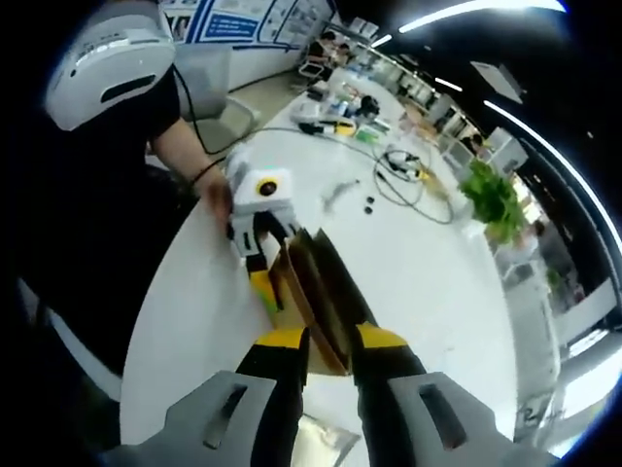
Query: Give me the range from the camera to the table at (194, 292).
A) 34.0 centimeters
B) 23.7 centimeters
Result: B) 23.7 centimeters
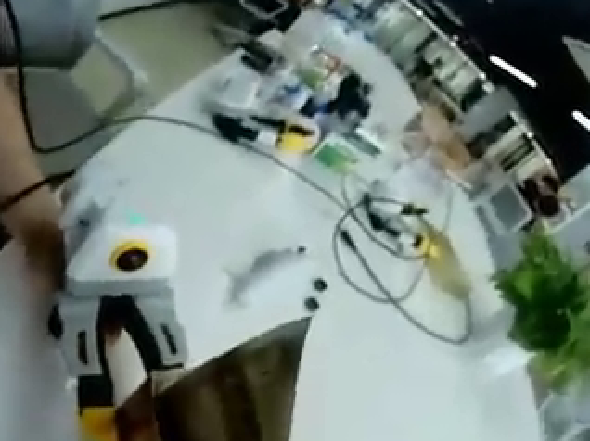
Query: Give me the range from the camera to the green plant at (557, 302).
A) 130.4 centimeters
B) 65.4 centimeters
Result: B) 65.4 centimeters
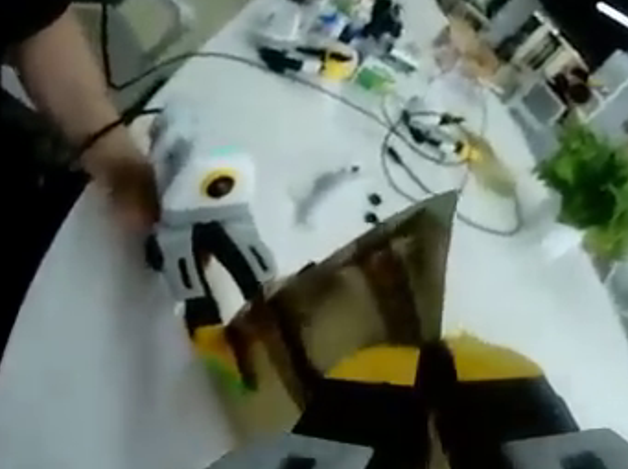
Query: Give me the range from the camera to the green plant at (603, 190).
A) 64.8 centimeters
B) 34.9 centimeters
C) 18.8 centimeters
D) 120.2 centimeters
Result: A) 64.8 centimeters
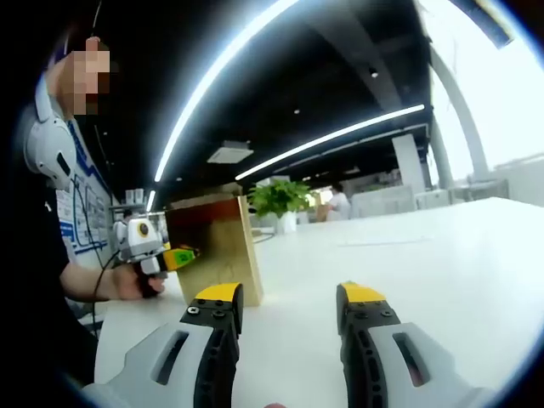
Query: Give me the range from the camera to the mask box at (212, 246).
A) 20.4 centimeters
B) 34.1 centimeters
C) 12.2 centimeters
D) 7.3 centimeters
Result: A) 20.4 centimeters
